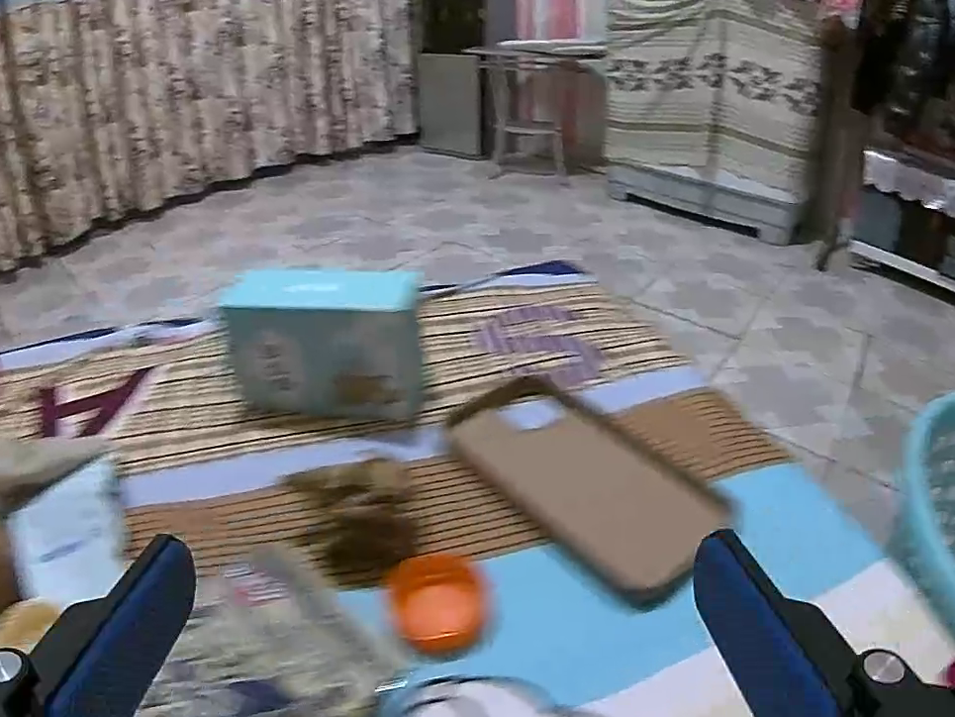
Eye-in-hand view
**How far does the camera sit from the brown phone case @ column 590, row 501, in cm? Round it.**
27

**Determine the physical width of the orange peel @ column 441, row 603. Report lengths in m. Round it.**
0.04

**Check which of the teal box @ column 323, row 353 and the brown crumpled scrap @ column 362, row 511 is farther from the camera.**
teal box

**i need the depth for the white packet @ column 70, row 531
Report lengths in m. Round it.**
0.23

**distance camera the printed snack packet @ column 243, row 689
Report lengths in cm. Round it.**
19

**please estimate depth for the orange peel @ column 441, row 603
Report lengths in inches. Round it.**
9

